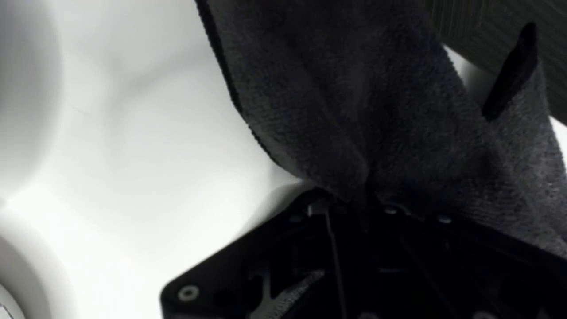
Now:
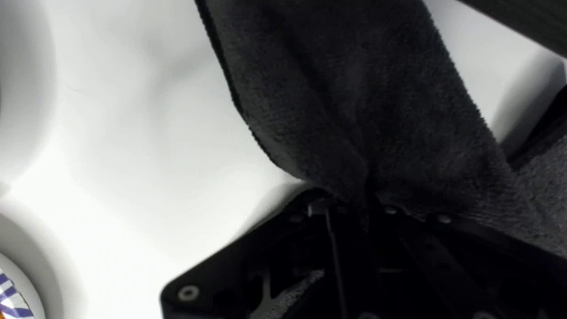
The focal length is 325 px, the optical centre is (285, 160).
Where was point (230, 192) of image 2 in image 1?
[236, 227]
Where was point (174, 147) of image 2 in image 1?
[183, 178]
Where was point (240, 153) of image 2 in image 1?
[250, 189]
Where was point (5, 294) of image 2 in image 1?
out of view
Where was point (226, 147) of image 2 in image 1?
[236, 182]
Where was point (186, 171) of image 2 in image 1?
[192, 203]
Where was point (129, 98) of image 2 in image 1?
[139, 126]
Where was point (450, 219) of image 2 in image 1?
on the gripper
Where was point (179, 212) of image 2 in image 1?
[181, 243]
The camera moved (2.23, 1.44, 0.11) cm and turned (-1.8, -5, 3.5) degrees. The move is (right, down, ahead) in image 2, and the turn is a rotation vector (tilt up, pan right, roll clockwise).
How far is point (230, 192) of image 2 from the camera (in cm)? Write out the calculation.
Match in image 1: (236, 227)
Lens distortion: small
With the camera's turn undone = (236, 227) rotated by (1.8, 5, -3.5) degrees = (269, 218)
Shift in x = 269 - 230 = 39 px
Pixels from centre = 269 - 285 = -16 px
Depth = (focal length × move right - pixels from centre × move ahead) / shift = (325 × 2.23 - (-16) × 0.11) / 39 = (724.75 - (-1.76)) / 39 = 726.51 / 39 = 18.6 cm
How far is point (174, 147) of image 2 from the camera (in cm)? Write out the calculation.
Match in image 1: (183, 178)
Lens distortion: small
With the camera's turn undone = (183, 178) rotated by (1.8, 5, -3.5) degrees = (214, 173)
Shift in x = 214 - 174 = 40 px
Pixels from centre = 214 - 285 = -71 px
Depth = (focal length × move right - pixels from centre × move ahead) / shift = (325 × 2.23 - (-71) × 0.11) / 40 = (724.75 - (-7.81)) / 40 = 732.56 / 40 = 18.3 cm
